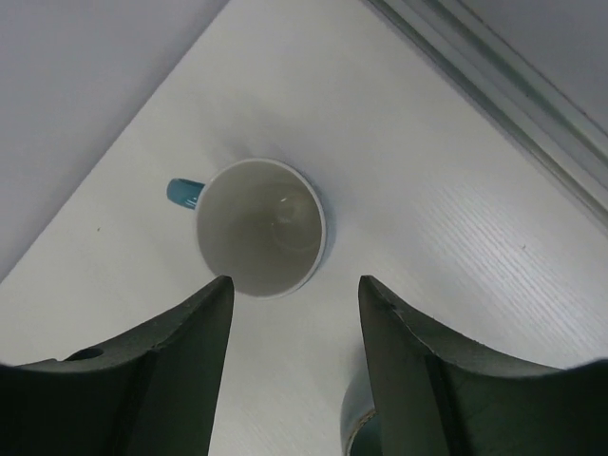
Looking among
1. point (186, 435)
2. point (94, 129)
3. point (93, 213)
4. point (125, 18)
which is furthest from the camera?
point (93, 213)

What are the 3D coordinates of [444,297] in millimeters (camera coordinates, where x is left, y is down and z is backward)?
(-108, 51, -286)

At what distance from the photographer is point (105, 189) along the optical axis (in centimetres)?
35.4

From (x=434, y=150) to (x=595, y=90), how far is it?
0.340 feet

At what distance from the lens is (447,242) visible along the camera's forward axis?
0.283 metres

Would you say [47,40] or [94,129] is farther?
[94,129]

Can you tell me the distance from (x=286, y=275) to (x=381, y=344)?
5.91 inches

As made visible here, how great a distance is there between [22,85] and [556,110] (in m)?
0.373

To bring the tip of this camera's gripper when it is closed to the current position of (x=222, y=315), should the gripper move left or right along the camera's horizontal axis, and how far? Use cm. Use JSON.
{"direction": "left", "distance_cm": 2.4}

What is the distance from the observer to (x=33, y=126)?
28.3 centimetres

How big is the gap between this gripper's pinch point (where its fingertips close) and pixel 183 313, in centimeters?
5.6

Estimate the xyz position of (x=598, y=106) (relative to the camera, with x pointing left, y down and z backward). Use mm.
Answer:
(-197, -83, -245)

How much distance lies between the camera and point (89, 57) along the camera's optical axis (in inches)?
10.73

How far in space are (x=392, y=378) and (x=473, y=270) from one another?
0.212 m

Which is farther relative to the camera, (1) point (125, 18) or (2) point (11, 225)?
(2) point (11, 225)

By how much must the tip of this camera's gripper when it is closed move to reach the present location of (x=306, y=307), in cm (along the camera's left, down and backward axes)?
(-0.6, 4.4, -16.3)

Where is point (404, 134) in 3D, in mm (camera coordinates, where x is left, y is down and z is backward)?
(-77, -74, -285)

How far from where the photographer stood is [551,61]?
250 millimetres

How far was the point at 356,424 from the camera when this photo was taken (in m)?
0.231

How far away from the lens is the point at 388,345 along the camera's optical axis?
3.95 inches

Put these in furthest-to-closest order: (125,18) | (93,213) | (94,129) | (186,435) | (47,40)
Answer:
(93,213) → (94,129) → (125,18) → (47,40) → (186,435)

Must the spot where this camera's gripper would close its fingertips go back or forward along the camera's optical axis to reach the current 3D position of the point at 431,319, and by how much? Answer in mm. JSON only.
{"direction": "back", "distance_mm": 51}

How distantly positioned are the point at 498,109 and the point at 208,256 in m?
0.230

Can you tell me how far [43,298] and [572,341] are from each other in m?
0.479

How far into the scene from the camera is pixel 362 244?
0.978 ft

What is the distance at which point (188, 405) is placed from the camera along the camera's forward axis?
0.090 metres

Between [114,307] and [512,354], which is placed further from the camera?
[114,307]
